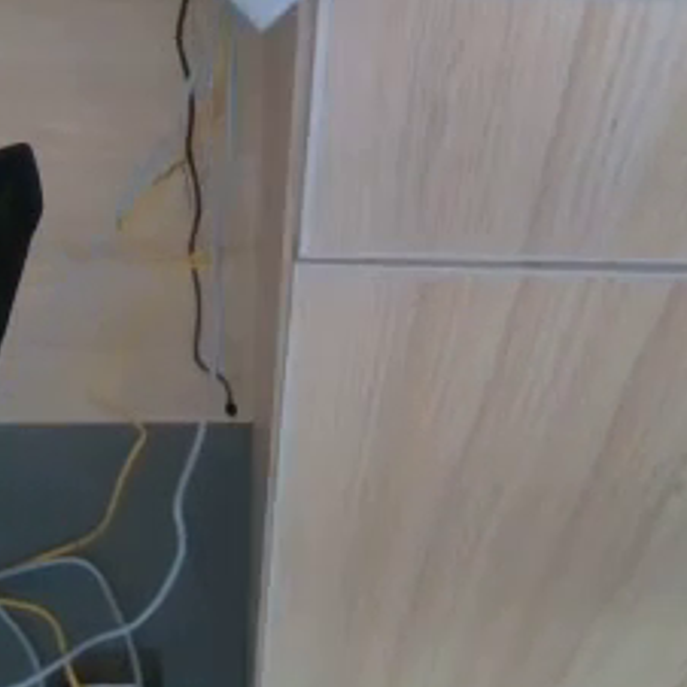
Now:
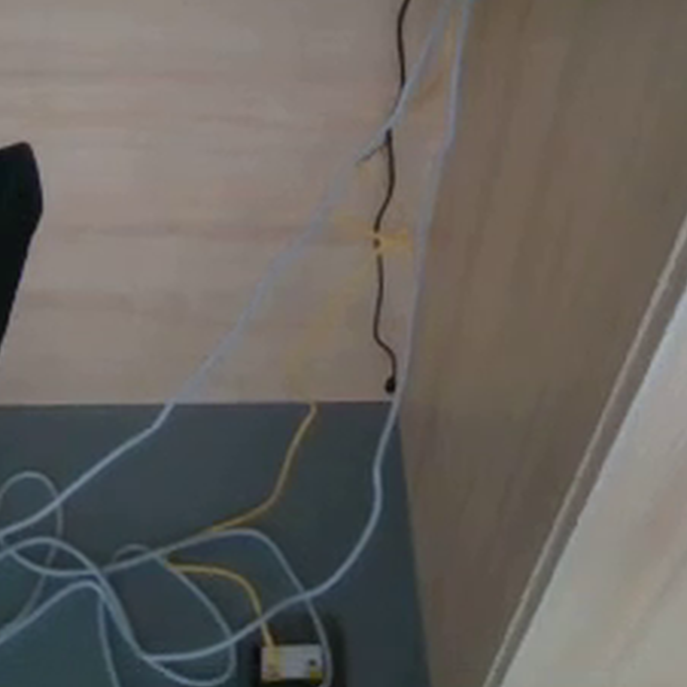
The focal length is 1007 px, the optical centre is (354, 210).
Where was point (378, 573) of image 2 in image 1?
[203, 607]
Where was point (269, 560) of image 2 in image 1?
[93, 591]
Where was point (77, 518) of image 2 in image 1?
out of view
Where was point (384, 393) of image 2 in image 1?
[225, 415]
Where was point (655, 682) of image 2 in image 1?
out of view
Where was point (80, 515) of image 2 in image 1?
out of view
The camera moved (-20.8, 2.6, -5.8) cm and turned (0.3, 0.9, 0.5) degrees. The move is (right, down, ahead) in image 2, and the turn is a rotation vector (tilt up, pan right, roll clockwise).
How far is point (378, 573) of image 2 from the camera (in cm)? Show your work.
Match in image 1: (203, 607)
Lens distortion: small
Corrected for the turn = (203, 607) rotated by (-0.3, -0.9, -0.5) degrees = (190, 615)
Disparity in x = 190 − 378 = -188 px
Pixels from centre = 190 − 354 = -164 px
Depth = (focal length × move right − pixels from centre × move ahead) / disparity = (1007 × (-20.8) − (-164) × (-5.8)) / (-188) = (-20945.6 − 951.2) / (-188) = -21896.8 / (-188) = 116.5 cm
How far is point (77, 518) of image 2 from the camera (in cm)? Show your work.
Match in image 1: out of view, so can't triangulate
Depth ≈ 117.8 cm
